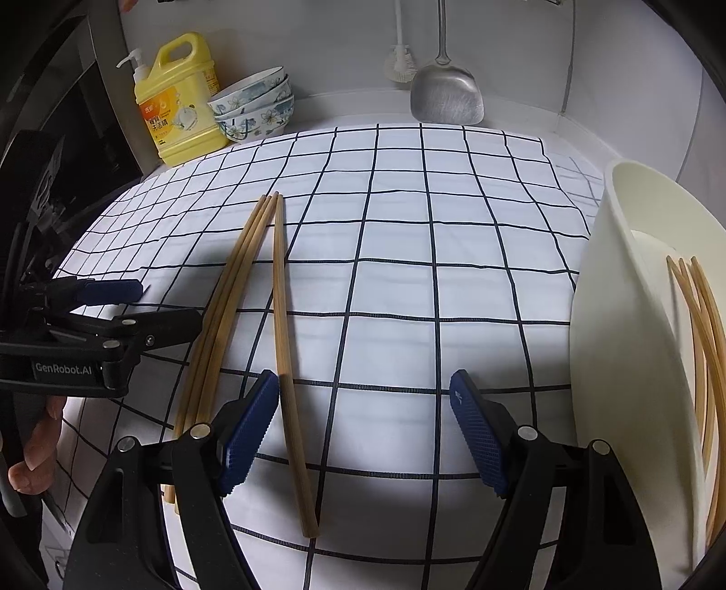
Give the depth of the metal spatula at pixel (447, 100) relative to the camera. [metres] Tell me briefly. 0.253 meters, roughly.
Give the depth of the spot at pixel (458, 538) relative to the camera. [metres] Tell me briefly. 0.079 meters, roughly.
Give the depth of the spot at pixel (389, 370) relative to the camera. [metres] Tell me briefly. 0.127 meters, roughly.
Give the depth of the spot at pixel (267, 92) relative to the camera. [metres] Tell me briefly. 0.251 meters, roughly.
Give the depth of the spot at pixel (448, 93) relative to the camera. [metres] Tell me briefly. 0.247 meters, roughly.
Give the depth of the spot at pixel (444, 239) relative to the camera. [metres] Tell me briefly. 0.172 meters, roughly.
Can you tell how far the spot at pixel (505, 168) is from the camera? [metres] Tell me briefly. The depth is 0.221 meters.
